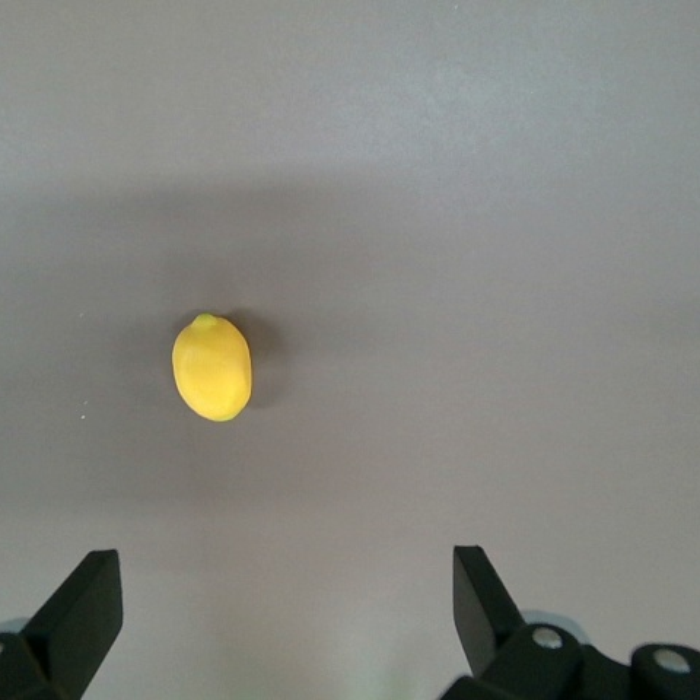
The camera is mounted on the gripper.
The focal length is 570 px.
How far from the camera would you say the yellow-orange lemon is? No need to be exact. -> 17 inches
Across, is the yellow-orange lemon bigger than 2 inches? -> yes
